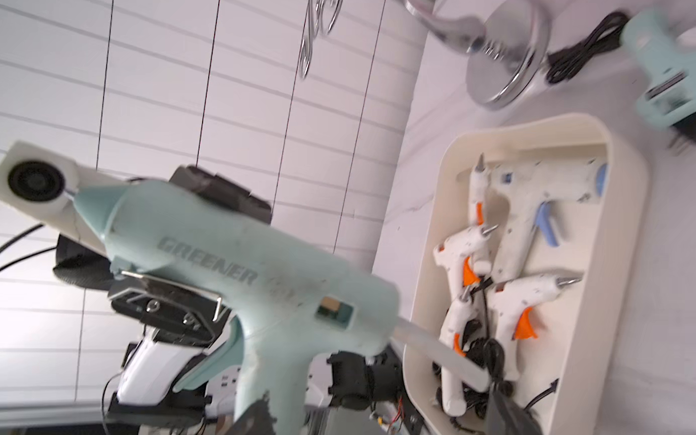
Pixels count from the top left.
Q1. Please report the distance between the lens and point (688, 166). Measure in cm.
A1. Roughly 26.2 cm

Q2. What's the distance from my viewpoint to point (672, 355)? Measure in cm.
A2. Roughly 25.2 cm

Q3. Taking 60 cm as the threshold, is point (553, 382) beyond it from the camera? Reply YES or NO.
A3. NO

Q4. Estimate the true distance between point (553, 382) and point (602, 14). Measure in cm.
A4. Roughly 39.0 cm

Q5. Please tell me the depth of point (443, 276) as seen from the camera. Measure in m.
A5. Roughly 0.503 m

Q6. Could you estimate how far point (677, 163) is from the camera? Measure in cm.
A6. Roughly 27.1 cm

